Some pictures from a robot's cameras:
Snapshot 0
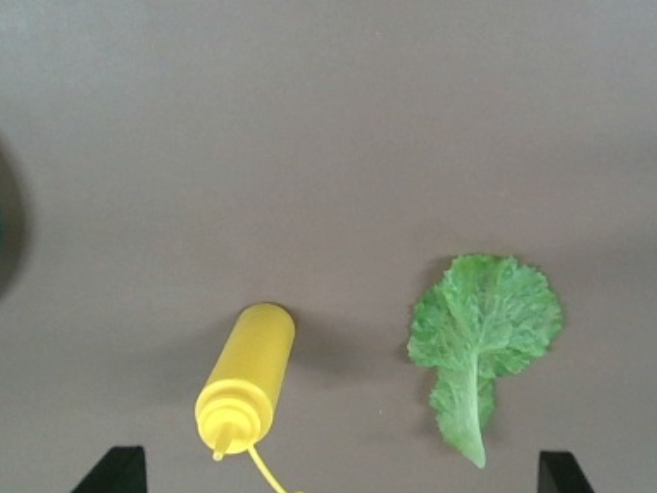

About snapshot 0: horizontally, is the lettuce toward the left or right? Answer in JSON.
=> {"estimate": "right"}
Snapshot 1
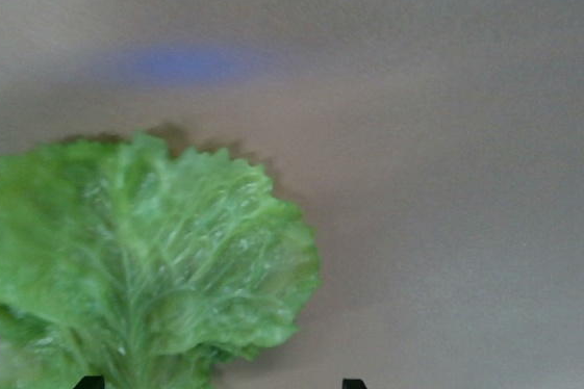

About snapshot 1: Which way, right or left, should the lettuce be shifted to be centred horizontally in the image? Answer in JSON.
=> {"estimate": "right"}
